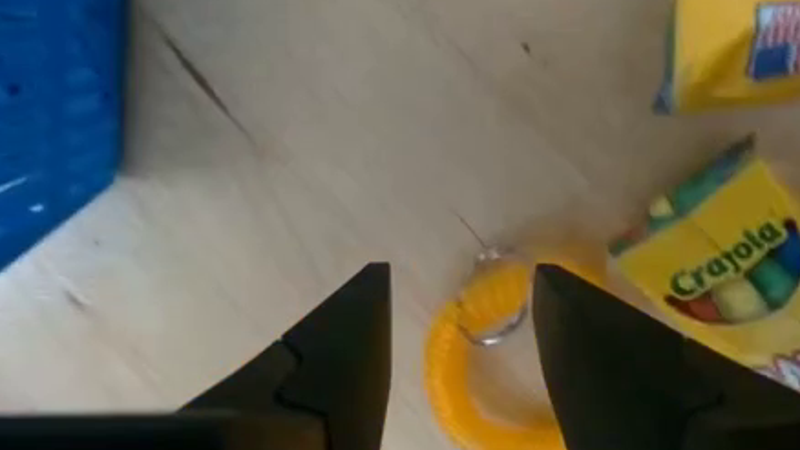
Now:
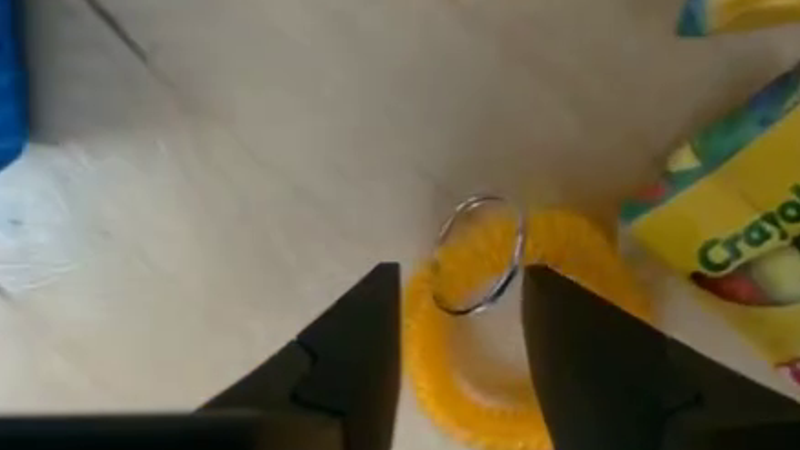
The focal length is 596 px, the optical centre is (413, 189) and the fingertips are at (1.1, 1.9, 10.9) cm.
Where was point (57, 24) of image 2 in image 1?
[153, 80]
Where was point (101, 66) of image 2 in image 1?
[187, 114]
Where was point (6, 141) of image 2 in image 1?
[101, 176]
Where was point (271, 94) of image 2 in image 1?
[329, 144]
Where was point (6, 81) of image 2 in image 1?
[108, 126]
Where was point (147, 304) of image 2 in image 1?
[207, 318]
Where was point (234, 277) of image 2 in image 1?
[286, 297]
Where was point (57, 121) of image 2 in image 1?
[145, 159]
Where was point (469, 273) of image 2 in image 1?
[489, 309]
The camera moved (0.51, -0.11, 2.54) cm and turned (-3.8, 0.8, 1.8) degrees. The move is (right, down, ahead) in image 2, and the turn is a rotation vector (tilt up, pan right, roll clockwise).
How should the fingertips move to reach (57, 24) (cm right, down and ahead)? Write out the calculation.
Match in image 1: (153, 80)
Lens distortion: small
Corrected for the turn = (153, 80) rotated by (3.8, -0.8, -1.8) degrees = (135, 46)
Shift in x = 135 - 57 = 78 px
Pixels from centre = 135 - 413 = -278 px
Depth = (focal length * move right - pixels from centre * move ahead) / shift = (596 * 0.51 - (-278) * 2.54) / 78 = (303.96 - (-706.12)) / 78 = 1010.08 / 78 = 12.9 cm
Right of the camera = (x - centre x) * depth / focal length = (57 - 413) * 12.9 / 596 = -7.7 cm
Down from the camera = (y - centre y) * depth / focal length = (24 - 189) * 12.9 / 596 = -3.6 cm
Offset = (right, down, depth) - fingertips = (-7.7, -3.6, 12.9) - (1.1, 1.9, 10.9) = (-8.8, -5.5, 2.0) cm
Would closing now pinch that exact spot? no
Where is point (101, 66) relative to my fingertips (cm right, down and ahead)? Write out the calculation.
Match in image 1: (187, 114)
Lens distortion: small
Corrected for the turn = (187, 114) rotated by (3.8, -0.8, -1.8) degrees = (172, 80)
Shift in x = 172 - 101 = 71 px
Pixels from centre = 172 - 413 = -241 px
Depth = (focal length * move right - pixels from centre * move ahead) / shift = (596 * 0.51 - (-241) * 2.54) / 71 = (303.96 - (-612.14)) / 71 = 916.1 / 71 = 12.9 cm
Right of the camera = (x - centre x) * depth / focal length = (101 - 413) * 12.9 / 596 = -6.8 cm
Down from the camera = (y - centre y) * depth / focal length = (66 - 189) * 12.9 / 596 = -2.7 cm
Offset = (right, down, depth) - fingertips = (-6.8, -2.7, 12.9) - (1.1, 1.9, 10.9) = (-7.9, -4.6, 2.0) cm
Would closing now pinch that exact spot? no
